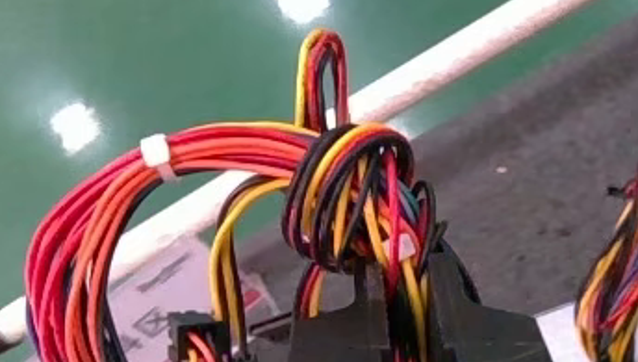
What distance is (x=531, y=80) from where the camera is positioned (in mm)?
611

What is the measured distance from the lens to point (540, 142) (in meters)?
0.583

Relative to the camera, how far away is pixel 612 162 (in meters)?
0.549

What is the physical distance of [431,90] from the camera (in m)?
0.578

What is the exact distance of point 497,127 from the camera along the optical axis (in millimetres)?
603

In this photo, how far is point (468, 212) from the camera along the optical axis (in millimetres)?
579

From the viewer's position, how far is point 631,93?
22.43 inches

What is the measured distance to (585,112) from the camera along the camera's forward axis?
0.579m

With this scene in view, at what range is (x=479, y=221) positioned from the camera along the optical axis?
572mm
